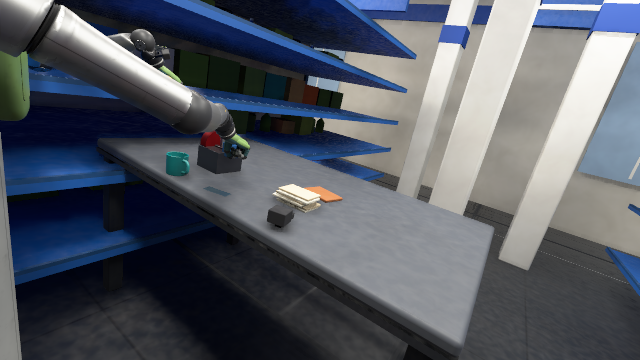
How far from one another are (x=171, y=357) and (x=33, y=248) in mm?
730

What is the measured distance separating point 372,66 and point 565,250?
418.9 cm

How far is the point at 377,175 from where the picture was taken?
12.445ft

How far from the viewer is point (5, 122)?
161.6 cm

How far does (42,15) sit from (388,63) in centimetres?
573.5

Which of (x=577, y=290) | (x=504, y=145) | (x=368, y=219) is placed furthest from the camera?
(x=504, y=145)

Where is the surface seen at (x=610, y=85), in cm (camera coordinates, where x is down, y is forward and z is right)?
(-74.7, 234.5, 229.7)

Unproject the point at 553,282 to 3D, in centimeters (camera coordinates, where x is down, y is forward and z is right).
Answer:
(93.7, 271.2, 213.4)

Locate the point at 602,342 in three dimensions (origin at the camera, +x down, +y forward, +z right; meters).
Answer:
(1.094, 1.998, 1.902)

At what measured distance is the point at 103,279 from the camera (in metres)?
1.553

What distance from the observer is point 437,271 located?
31.88 inches

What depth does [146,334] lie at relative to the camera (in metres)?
1.353

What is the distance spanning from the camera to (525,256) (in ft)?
9.185

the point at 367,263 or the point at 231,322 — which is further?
the point at 231,322

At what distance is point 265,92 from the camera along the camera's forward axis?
283.3 cm

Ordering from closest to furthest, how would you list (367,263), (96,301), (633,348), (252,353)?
(367,263) < (252,353) < (96,301) < (633,348)

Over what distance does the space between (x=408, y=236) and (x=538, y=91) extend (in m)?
4.688

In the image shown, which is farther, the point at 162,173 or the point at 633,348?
the point at 633,348

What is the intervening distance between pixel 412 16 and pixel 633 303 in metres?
4.820

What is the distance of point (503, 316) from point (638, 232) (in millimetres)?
3541

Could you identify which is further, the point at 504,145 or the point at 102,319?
the point at 504,145

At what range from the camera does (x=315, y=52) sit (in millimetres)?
2028

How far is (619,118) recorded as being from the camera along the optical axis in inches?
152.17
